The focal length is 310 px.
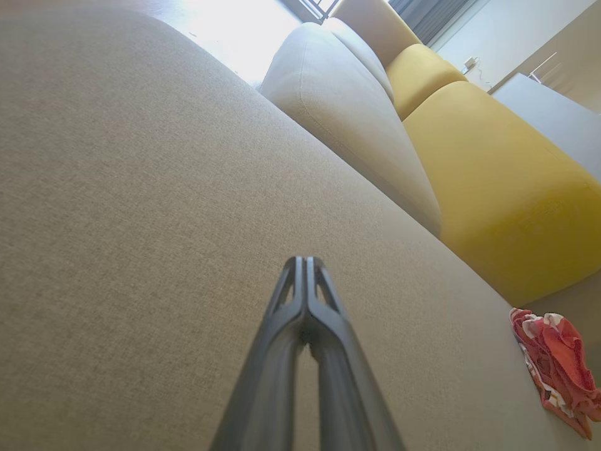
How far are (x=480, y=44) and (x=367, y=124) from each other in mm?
2161

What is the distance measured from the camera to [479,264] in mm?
832

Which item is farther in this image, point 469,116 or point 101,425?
point 469,116

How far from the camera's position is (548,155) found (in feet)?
2.673

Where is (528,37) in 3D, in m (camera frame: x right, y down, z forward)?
(1.363, -1.131, 1.797)

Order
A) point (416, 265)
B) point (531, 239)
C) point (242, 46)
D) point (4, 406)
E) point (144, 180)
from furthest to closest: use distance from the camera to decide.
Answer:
point (242, 46) > point (531, 239) > point (416, 265) > point (144, 180) > point (4, 406)

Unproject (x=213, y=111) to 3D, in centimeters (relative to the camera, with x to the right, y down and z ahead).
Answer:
(-8.8, -11.6, 31.5)

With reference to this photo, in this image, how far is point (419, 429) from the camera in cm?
24.2

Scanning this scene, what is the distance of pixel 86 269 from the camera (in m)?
0.155

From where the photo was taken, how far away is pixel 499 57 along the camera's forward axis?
1.923 meters

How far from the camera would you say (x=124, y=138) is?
8.66 inches

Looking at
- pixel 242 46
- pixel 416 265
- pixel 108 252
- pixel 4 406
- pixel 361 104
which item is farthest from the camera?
pixel 242 46

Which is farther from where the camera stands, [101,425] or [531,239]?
[531,239]

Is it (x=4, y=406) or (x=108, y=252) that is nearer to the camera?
(x=4, y=406)

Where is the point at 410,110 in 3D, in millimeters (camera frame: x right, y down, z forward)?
(650, -675, 1811)

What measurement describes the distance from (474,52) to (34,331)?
9.489ft

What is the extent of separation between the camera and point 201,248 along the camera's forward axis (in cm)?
20.5

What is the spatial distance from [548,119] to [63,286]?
5.661 feet

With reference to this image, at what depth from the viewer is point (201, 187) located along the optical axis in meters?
0.236

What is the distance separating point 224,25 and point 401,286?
1865mm

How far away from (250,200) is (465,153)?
3.449ft

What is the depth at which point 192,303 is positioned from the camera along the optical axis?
18.1 cm

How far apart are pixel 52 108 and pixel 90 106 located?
0.025 metres
